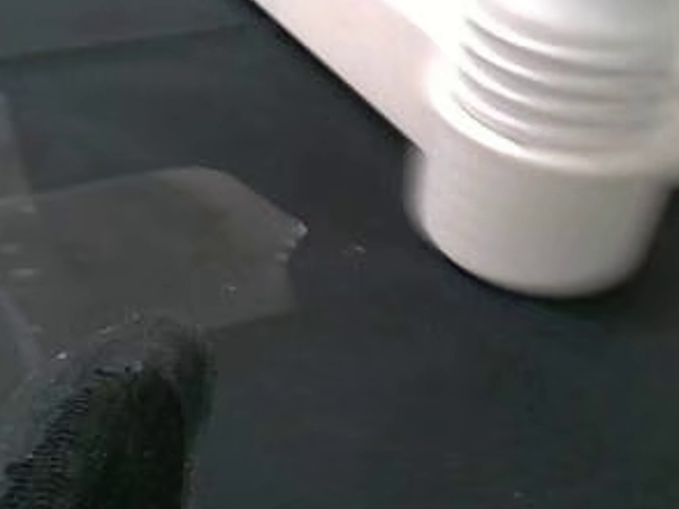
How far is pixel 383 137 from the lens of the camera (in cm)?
24.6

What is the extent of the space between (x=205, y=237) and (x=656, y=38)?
10.4 cm

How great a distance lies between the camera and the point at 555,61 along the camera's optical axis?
0.574 feet

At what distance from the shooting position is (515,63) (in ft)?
0.590

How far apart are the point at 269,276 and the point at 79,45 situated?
114 millimetres

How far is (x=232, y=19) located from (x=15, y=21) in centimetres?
6.3

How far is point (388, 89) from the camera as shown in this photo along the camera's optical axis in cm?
24.4

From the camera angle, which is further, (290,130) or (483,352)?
(290,130)

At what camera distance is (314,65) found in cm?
27.5

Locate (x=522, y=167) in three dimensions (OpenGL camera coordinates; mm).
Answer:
(37, 18, -190)

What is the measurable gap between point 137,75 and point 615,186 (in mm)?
139

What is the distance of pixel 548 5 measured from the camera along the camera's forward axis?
171mm

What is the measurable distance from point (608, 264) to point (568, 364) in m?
0.029

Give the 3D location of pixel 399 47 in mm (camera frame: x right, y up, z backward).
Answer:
(15, 52, -233)

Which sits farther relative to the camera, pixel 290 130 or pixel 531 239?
pixel 290 130

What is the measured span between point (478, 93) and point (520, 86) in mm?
11

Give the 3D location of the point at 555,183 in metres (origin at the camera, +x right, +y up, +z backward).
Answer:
(0.044, 0.014, -0.189)

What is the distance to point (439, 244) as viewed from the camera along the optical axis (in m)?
0.212

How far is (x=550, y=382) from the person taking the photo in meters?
0.184

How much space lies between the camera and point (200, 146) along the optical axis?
24.0 cm

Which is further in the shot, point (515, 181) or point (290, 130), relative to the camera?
point (290, 130)
